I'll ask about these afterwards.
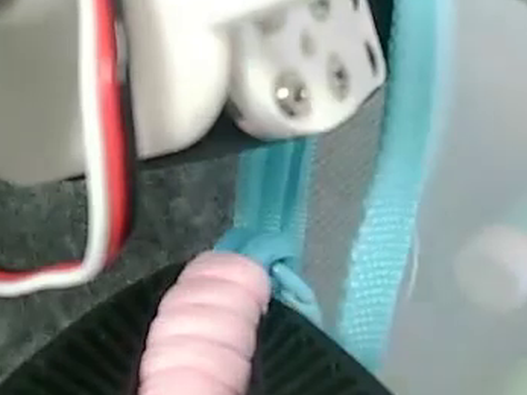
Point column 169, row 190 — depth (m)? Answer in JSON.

{"estimate_m": 0.220}

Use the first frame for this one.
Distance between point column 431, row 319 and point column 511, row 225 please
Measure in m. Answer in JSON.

{"estimate_m": 0.043}

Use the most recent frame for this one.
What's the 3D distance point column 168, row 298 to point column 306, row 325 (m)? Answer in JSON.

{"estimate_m": 0.024}

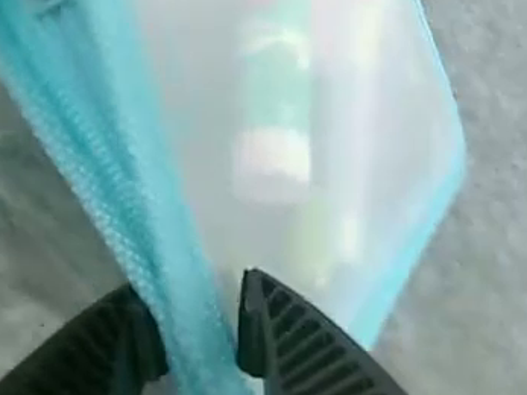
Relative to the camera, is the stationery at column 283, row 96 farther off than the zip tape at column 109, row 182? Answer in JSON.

{"estimate": true}

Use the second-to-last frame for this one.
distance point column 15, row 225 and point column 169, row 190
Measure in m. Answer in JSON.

{"estimate_m": 0.048}

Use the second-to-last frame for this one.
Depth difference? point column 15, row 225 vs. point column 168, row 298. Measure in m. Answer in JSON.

{"estimate_m": 0.092}

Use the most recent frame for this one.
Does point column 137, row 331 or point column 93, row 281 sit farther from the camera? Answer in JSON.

{"estimate": "point column 93, row 281"}

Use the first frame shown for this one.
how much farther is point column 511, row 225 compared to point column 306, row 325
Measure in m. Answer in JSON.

{"estimate_m": 0.117}

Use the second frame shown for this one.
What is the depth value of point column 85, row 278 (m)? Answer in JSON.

{"estimate_m": 0.170}

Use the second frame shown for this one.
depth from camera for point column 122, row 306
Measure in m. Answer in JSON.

{"estimate_m": 0.120}

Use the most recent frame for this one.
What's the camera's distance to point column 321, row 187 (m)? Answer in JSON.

{"estimate_m": 0.219}

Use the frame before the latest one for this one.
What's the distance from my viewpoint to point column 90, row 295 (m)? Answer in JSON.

{"estimate_m": 0.215}

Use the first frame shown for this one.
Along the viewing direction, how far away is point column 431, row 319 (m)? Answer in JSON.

{"estimate_m": 0.225}

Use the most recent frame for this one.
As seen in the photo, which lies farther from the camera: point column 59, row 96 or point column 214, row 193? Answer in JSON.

{"estimate": "point column 214, row 193"}

